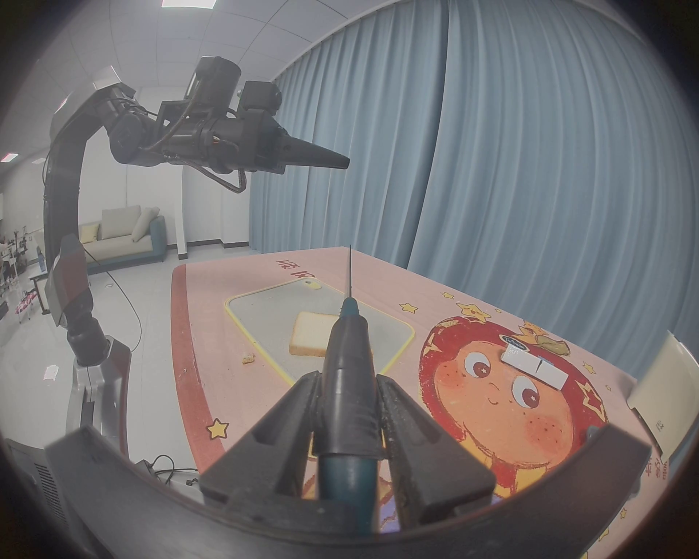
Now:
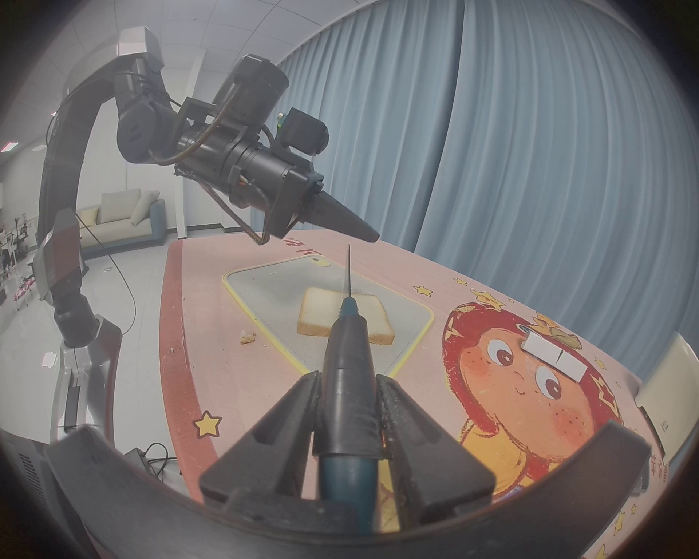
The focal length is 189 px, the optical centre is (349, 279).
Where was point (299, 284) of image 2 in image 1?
[292, 308]
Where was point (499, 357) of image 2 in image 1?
[475, 369]
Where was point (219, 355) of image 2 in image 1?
[225, 374]
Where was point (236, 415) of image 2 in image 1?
[240, 421]
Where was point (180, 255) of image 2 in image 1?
[185, 281]
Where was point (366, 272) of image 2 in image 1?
[355, 292]
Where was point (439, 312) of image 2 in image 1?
[421, 329]
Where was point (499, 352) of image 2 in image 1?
[476, 364]
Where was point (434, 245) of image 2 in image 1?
[426, 260]
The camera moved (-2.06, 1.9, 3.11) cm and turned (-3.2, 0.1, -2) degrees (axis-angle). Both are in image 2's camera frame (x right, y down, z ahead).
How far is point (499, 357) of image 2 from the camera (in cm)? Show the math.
In image 1: (475, 369)
Lens distortion: too large to triangulate
Depth: about 18.7 cm
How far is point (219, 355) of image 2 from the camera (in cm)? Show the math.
In image 1: (225, 374)
Lens distortion: too large to triangulate
Depth: about 13.4 cm
